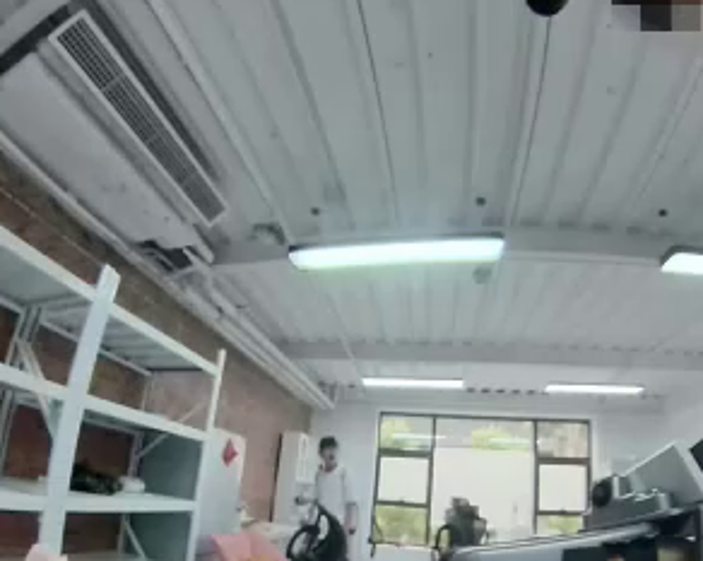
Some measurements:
How much distance lies between pixel (333,278) and pixel (465,559), point to point, in m? Return JSON.
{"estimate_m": 3.02}
How much distance lies between pixel (232,408) and pixel (188,323), point to point, in m? Return JSON.
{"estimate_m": 1.14}
How much distance lies between pixel (458,352) and pixel (359,319), point to point, in m? Return JSON.
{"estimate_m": 1.18}
Could you estimate how far pixel (333,278) is from the camera, in m? Return JSON.
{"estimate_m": 3.15}
Check whether the distance from the camera to pixel (347,198) is below 1 m. Return JSON.
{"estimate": false}
Which of pixel (465,559) and pixel (458,352) is at the greater distance from the camera? Return JSON.
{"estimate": "pixel (458,352)"}
What's the camera's distance to pixel (359,319), in m? Return JSON.
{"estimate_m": 3.74}
Tell me the distance between the camera and pixel (232,408). Report lengths in m. Return JSON.
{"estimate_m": 3.53}
